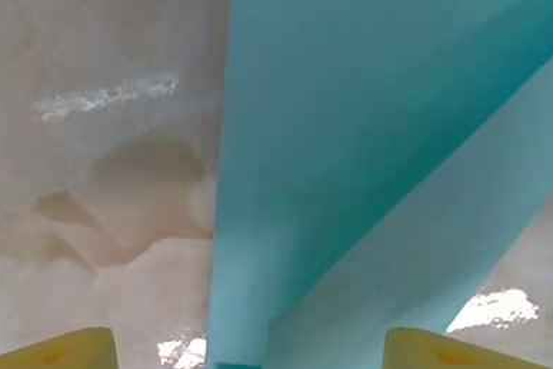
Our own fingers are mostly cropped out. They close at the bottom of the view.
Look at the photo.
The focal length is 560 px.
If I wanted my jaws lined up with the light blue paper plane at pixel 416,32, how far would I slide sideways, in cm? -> Right 3.2 cm.
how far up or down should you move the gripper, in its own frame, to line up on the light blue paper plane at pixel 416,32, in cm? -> Up 4.5 cm.
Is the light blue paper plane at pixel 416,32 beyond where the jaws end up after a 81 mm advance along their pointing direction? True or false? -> False.
